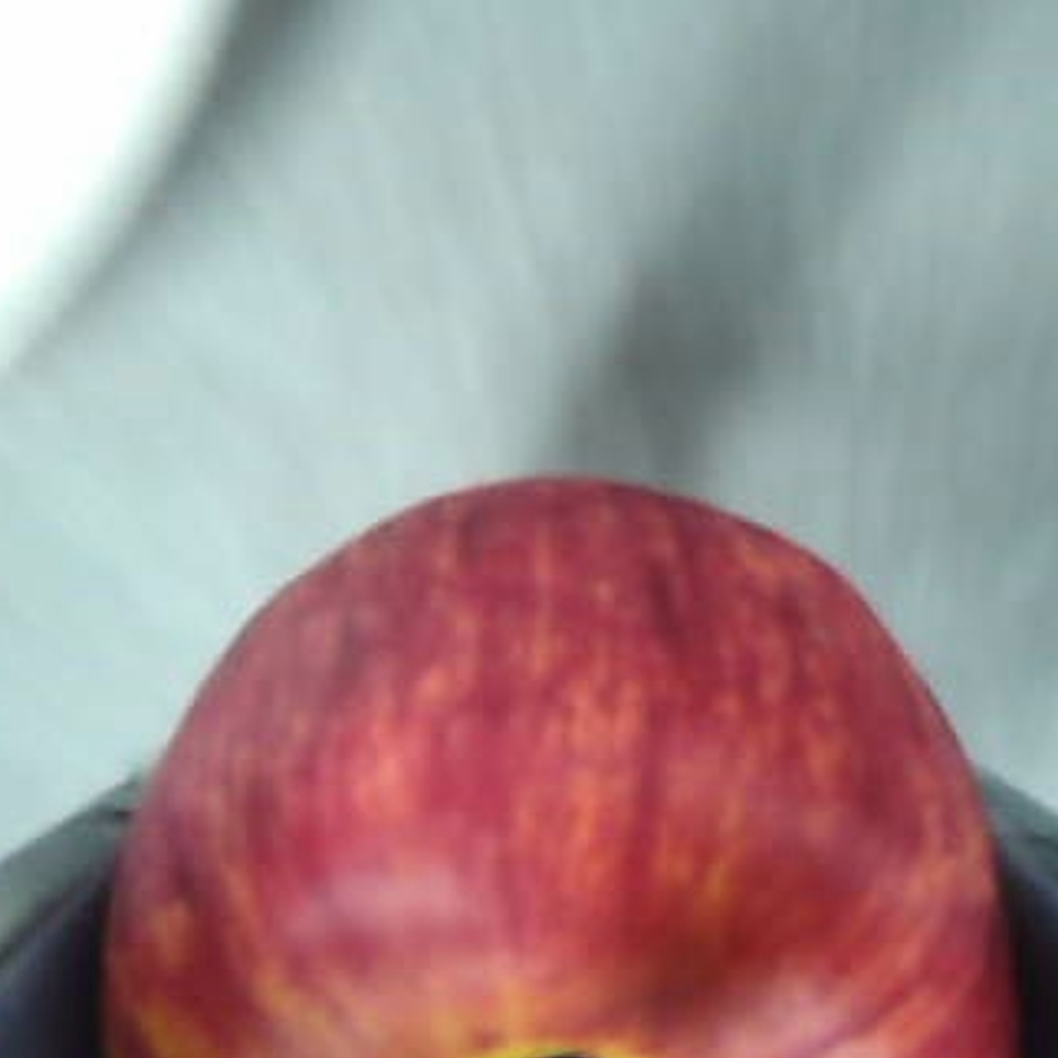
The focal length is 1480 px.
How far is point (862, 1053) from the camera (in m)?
0.089
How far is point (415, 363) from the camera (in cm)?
18.1
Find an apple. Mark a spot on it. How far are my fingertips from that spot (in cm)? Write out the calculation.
Where the fingertips would meet: pixel (560, 804), depth ≈ 13.4 cm
Apple: pixel (570, 777), depth ≈ 8.6 cm
Forward = object depth - fingertip depth = 8.6 - 13.4 = -4.8 cm
Right of the fingertips ≈ 0.1 cm
Down from the fingertips ≈ -1.1 cm
Straight-line distance = √(forward² + right² + down²) = √((-4.8)² + 0.1² + (-1.1)²) = 4.9 cm
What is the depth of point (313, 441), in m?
0.185
